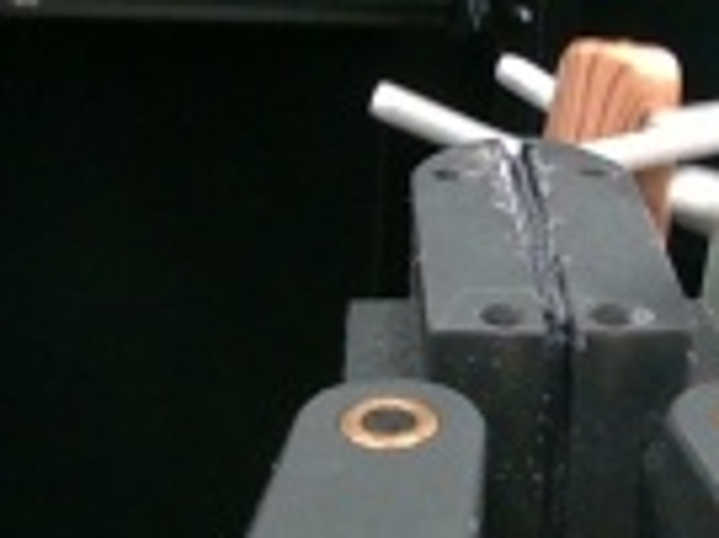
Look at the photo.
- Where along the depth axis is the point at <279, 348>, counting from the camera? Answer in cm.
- roughly 137.6 cm
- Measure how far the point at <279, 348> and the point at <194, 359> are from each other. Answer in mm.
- roughly 110 mm
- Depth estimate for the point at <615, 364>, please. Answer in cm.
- roughly 8.4 cm
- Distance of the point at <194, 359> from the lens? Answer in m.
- roughly 1.312 m
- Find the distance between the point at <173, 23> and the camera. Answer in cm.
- roughly 118.5 cm
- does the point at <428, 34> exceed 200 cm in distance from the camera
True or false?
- false
